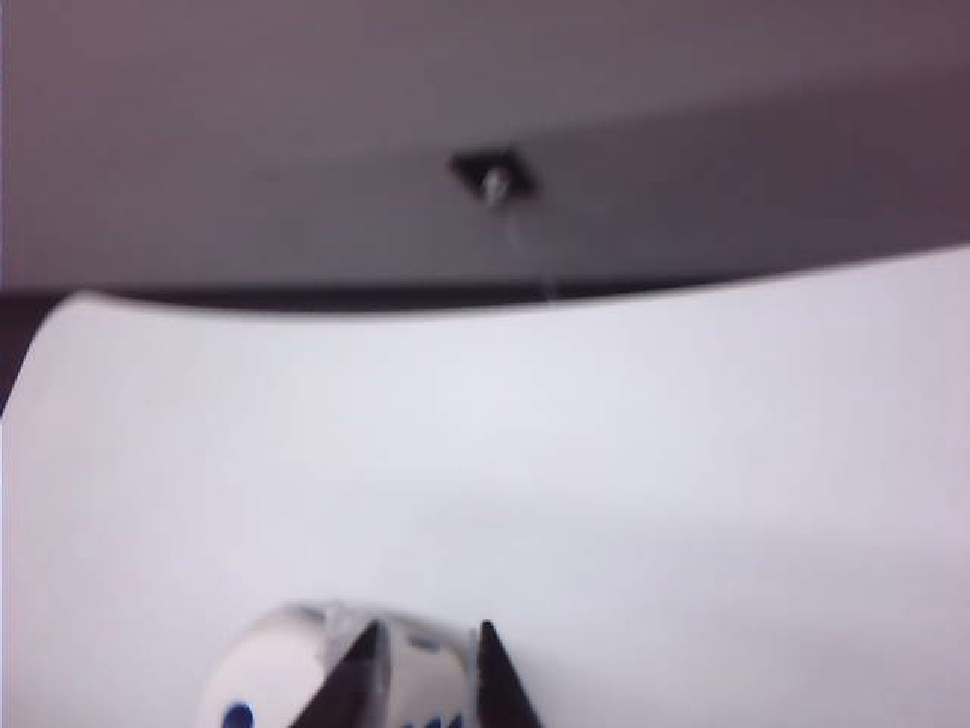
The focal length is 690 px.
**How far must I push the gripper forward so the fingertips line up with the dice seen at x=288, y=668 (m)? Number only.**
0.099

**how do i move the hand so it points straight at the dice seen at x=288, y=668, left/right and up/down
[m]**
left 0.071 and down 0.154

